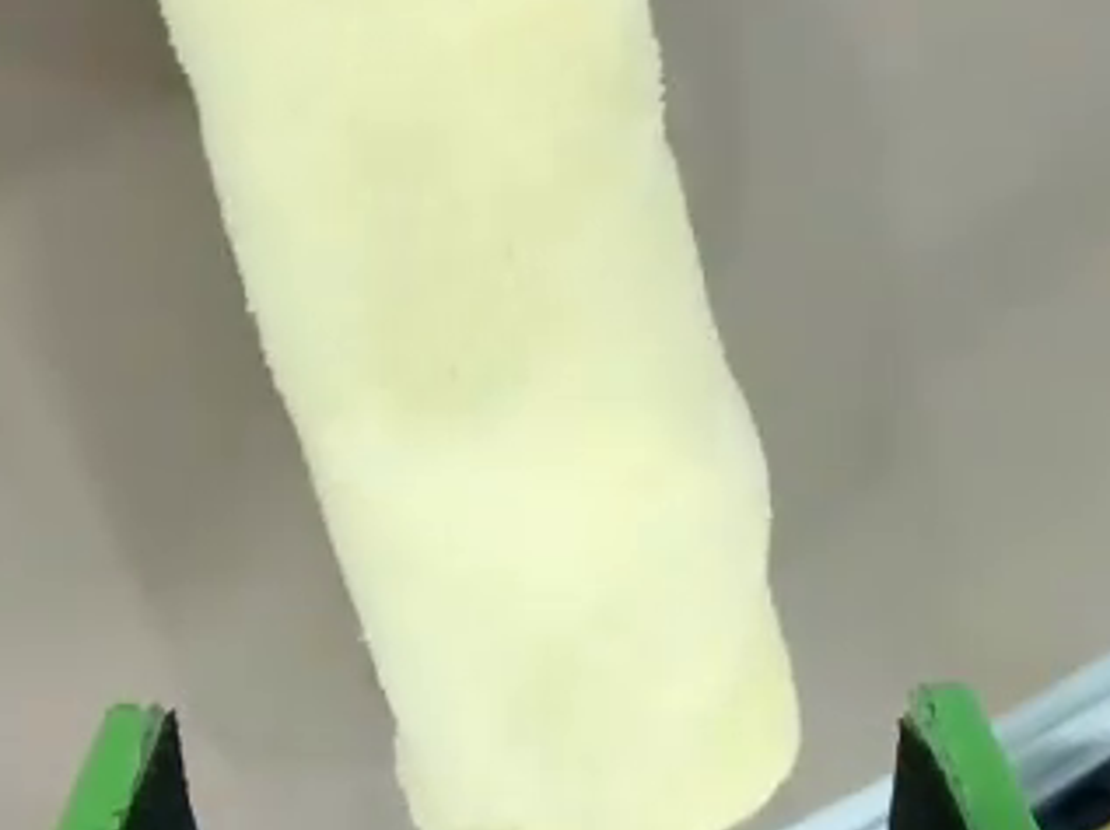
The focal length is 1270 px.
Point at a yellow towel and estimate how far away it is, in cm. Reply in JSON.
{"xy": [460, 320], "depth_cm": 19.1}
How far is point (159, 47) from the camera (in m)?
0.230
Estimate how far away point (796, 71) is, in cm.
26.2
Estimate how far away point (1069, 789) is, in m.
0.521
